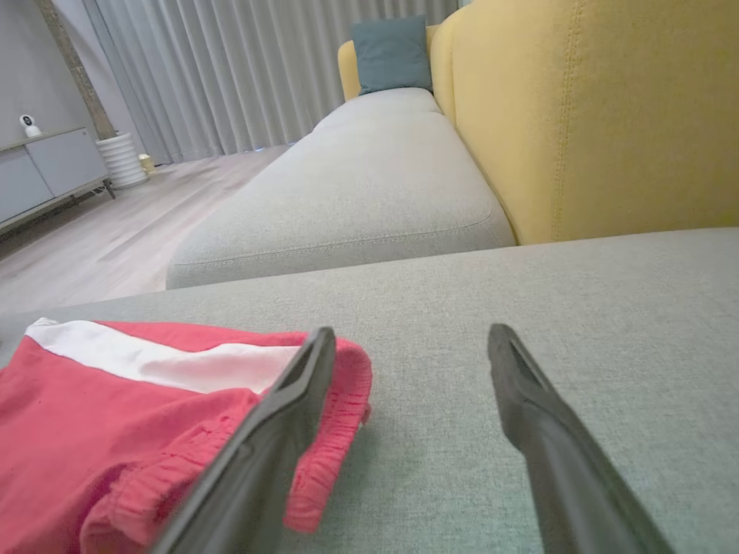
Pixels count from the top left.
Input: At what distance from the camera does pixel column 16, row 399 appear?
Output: About 0.26 m.
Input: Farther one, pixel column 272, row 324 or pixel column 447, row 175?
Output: Pixel column 447, row 175.
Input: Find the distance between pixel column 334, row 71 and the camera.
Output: About 3.43 m.
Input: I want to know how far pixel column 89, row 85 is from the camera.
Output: About 3.07 m.
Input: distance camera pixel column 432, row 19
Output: About 3.16 m.
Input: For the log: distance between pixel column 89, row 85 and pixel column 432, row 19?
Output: About 2.68 m.
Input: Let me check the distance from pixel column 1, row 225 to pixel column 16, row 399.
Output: About 2.55 m.
